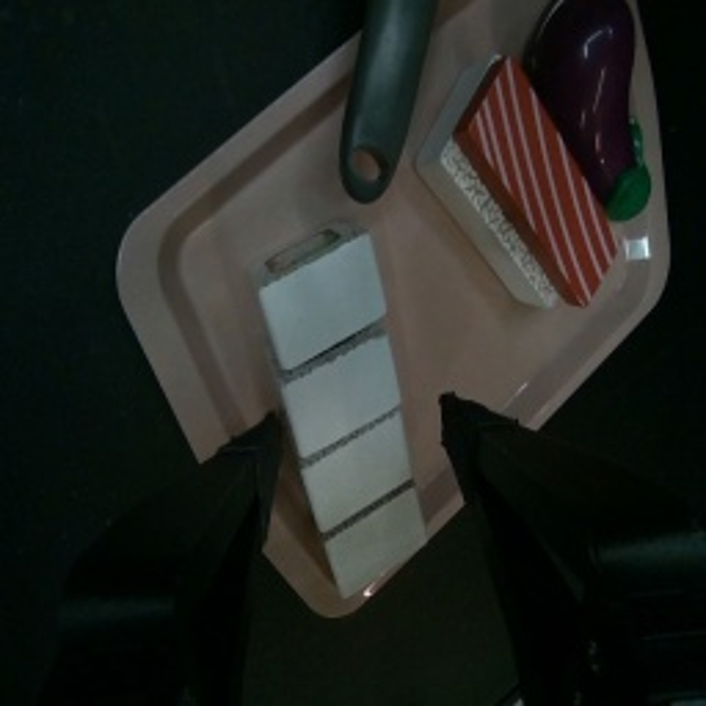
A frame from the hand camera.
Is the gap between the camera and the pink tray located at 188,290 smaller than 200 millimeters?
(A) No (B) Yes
B
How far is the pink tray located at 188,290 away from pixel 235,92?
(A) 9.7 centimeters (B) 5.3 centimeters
B
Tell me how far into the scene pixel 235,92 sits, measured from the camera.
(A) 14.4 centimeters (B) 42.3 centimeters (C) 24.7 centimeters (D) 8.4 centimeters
A
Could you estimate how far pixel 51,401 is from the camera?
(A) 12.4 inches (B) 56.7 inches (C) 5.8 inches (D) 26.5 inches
C
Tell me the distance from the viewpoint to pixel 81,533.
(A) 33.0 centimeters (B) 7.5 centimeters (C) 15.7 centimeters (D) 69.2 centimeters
C
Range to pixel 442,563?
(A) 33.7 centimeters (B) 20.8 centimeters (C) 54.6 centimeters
B
